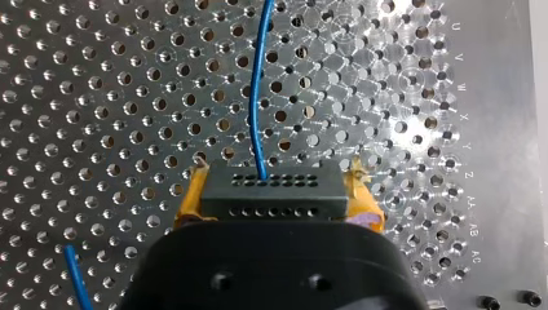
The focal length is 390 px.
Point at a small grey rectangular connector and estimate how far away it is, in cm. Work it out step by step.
Location: (301, 193)
Edges: (203, 190), (344, 190)
Size in pixels = 344 − 203 = 141 px
Actual size ≈ 4.1 cm
Depth = focal length × actual size / size in pixels = 390 × 4.1 / 141 = 11.3 cm
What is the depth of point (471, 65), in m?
0.26
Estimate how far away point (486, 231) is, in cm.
27.2
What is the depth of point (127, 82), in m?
0.27
